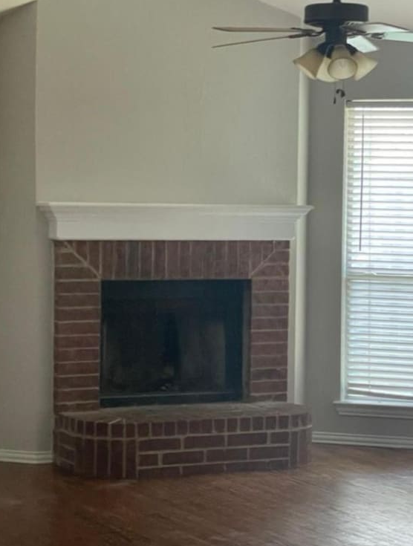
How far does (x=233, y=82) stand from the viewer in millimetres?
5737

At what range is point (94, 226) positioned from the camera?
547 cm

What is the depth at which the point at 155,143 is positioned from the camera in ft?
18.5

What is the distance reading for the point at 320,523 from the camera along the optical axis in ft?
14.8

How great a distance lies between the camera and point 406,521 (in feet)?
14.9

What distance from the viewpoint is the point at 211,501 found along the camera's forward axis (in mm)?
4854

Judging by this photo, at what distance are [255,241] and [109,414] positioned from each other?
1.28 meters

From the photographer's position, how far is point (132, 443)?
207 inches

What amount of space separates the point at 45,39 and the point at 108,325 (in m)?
1.62

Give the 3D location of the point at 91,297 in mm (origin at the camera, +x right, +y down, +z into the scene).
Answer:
(-633, 135, 5544)

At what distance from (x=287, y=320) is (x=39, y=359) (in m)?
1.45

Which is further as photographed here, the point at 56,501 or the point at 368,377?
the point at 368,377

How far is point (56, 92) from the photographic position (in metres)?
5.46

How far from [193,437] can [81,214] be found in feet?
4.41

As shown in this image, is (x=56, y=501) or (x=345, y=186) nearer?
(x=56, y=501)

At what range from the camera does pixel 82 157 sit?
552cm

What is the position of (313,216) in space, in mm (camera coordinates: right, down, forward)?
(647, -343, 6117)

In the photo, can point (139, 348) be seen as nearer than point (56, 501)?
No

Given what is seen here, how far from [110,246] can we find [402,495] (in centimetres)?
203

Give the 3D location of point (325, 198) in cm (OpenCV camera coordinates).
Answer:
(72, -45, 610)

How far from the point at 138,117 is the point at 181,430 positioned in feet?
5.69
